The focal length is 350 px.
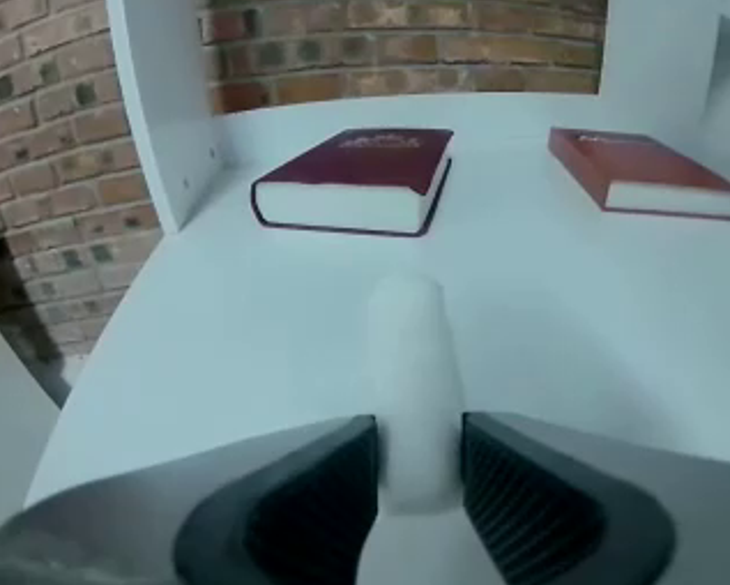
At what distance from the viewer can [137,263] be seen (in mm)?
632

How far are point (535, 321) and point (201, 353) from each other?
0.626ft

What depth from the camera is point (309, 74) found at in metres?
0.490

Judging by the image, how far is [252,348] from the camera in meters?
0.195

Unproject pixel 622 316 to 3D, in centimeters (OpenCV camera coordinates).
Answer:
(15.3, 1.9, 17.7)

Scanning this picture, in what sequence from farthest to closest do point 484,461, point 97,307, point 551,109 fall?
point 97,307 → point 551,109 → point 484,461

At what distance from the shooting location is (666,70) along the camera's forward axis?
0.342m

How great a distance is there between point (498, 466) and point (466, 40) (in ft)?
2.082

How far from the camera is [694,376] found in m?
0.134

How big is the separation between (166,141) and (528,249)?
0.337 meters

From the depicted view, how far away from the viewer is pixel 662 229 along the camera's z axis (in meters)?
0.245

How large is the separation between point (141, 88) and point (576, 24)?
0.732m

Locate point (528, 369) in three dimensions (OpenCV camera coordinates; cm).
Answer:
(8.0, 4.0, 16.2)

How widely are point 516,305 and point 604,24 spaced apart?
0.721 metres

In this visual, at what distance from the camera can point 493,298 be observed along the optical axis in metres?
0.207

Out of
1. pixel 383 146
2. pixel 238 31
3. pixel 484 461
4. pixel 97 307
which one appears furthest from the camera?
pixel 97 307

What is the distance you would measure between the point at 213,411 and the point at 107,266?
0.643 metres

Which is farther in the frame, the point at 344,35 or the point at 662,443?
the point at 344,35

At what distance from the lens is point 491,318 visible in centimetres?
19.4

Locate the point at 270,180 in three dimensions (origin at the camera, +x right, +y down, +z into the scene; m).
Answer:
(-0.082, -0.093, 0.285)

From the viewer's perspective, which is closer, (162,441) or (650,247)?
(162,441)

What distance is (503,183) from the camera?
35.3cm

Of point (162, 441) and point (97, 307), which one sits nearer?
point (162, 441)
